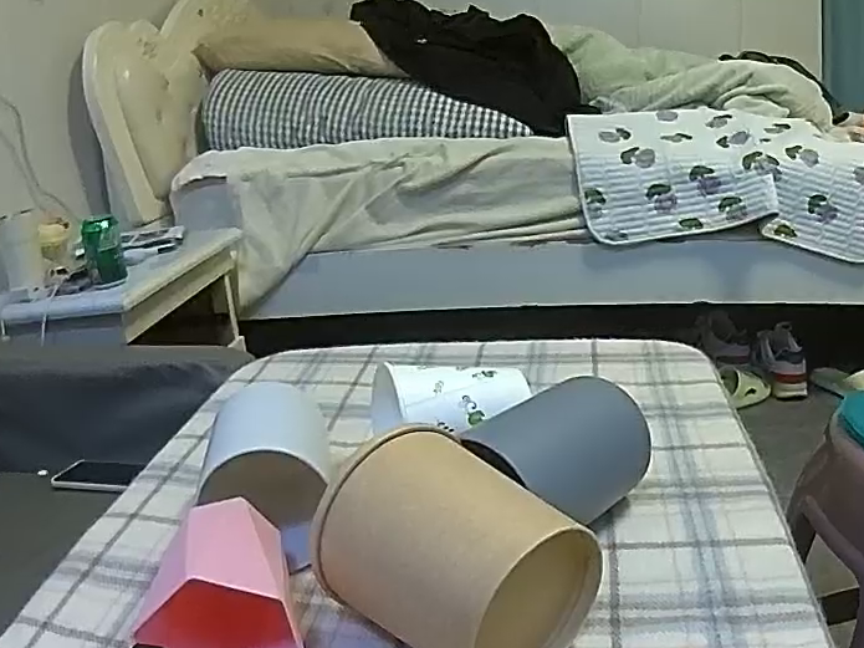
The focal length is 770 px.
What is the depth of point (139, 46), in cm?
147.3
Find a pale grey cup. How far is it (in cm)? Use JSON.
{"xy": [262, 452], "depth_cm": 34.5}
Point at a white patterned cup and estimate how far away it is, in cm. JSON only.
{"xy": [451, 394], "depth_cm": 42.6}
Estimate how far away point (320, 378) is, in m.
0.604
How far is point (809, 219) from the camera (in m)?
1.450
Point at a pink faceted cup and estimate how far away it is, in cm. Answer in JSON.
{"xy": [226, 608], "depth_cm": 28.1}
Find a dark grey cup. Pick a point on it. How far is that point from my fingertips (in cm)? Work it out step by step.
Where the fingertips would meet: pixel (522, 644), depth ≈ 12.9 cm
Dark grey cup: pixel (561, 440), depth ≈ 35.6 cm
Forward = object depth − fingertip depth = 35.6 − 12.9 = 22.7 cm
Right of the fingertips ≈ 2.0 cm
Down from the fingertips ≈ -3.3 cm
Distance = √(forward² + right² + down²) = √(22.7² + 2.0² + (-3.3)²) = 23.0 cm
